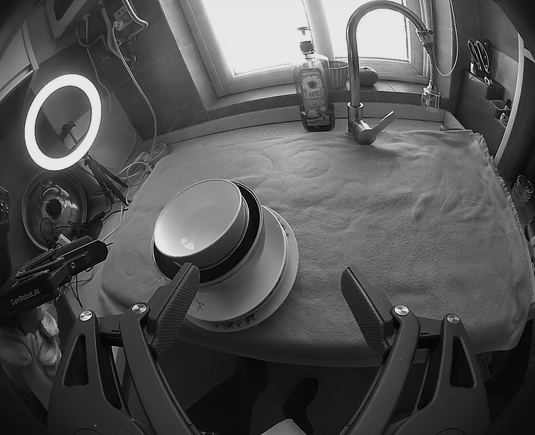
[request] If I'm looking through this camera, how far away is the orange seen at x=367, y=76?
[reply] 44.4 cm
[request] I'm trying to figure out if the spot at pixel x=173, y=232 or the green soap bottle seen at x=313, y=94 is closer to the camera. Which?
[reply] the spot at pixel x=173, y=232
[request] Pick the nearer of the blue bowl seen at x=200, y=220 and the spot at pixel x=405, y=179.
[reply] the blue bowl seen at x=200, y=220
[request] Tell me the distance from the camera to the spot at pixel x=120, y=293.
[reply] 31.7 cm
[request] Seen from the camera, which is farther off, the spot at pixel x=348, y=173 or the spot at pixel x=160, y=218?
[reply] the spot at pixel x=348, y=173
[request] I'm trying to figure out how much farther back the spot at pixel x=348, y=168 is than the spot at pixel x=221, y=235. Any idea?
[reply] 18.3 cm
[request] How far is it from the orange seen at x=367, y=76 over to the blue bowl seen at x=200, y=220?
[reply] 57.7 cm
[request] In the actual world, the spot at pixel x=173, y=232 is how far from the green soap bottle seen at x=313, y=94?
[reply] 42.7 cm
